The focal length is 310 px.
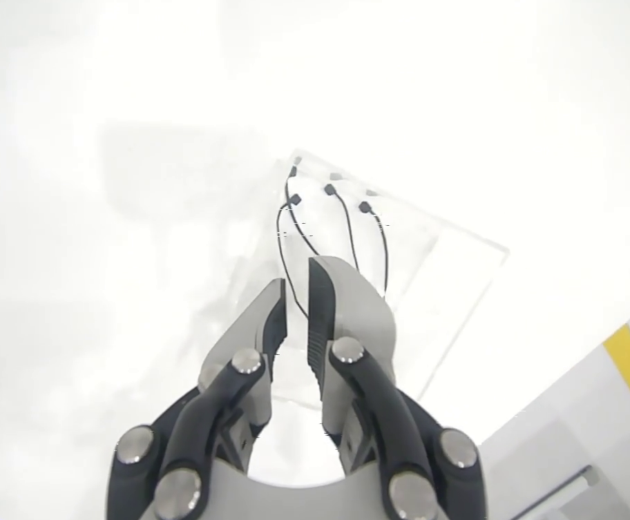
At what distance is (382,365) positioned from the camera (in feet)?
0.292

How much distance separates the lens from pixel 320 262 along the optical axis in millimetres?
120

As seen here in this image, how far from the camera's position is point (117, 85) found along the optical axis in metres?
0.121

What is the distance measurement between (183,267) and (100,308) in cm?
4.5

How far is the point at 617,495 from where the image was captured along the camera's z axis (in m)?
1.363

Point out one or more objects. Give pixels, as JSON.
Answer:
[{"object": "thin black zip tie", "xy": [279, 241]}]

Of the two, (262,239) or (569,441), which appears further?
(569,441)

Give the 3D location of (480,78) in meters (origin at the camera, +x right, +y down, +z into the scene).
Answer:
(0.073, -0.081, 0.148)

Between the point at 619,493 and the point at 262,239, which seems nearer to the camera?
the point at 262,239

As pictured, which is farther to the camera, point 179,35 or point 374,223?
point 374,223

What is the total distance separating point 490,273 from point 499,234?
0.071 ft

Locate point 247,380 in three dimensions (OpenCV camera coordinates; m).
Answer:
(-0.018, 0.032, 0.078)

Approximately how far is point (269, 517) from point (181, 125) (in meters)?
0.136

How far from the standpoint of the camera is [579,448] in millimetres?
1239

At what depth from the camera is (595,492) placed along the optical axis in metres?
1.331

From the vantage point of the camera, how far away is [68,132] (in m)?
0.121

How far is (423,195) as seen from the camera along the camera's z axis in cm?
15.7

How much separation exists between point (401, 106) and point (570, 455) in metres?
1.691
